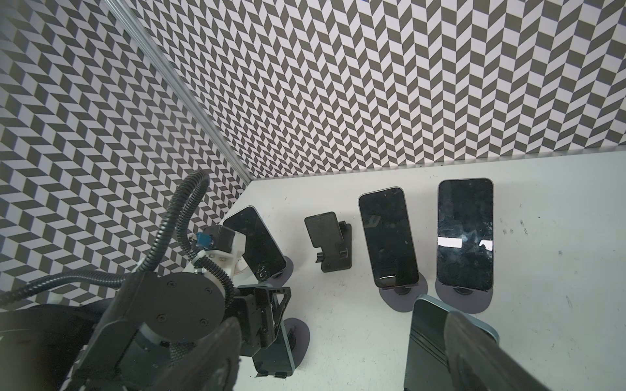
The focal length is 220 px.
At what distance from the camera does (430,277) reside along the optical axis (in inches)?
15.49

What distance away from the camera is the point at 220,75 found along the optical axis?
0.619 meters

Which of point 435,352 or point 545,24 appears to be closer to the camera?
point 435,352

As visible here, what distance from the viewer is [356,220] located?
546mm

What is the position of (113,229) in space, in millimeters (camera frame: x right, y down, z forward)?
(-583, 60, 570)

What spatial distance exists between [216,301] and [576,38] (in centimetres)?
62.2

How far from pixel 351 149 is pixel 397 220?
14.34 inches

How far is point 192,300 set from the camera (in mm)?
174

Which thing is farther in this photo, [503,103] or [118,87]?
[118,87]

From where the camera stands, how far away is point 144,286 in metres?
0.156

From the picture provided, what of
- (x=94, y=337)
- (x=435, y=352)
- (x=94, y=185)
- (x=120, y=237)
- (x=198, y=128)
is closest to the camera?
(x=94, y=337)

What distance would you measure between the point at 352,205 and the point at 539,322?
39.7 centimetres

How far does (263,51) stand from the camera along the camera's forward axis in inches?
20.89

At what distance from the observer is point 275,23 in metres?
0.481

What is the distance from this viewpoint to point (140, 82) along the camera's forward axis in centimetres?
61.2

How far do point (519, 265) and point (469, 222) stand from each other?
144 mm

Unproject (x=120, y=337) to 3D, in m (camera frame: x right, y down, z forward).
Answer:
(-0.136, 0.078, 0.137)

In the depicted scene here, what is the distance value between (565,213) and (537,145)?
0.563 feet

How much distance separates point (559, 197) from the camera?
40.5 centimetres

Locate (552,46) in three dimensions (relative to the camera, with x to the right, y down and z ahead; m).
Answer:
(0.368, -0.256, 0.369)

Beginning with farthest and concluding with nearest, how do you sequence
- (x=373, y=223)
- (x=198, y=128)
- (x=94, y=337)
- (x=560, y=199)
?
(x=198, y=128) > (x=560, y=199) > (x=373, y=223) > (x=94, y=337)

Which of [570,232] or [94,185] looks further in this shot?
[94,185]

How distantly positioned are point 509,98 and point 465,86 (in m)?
0.087
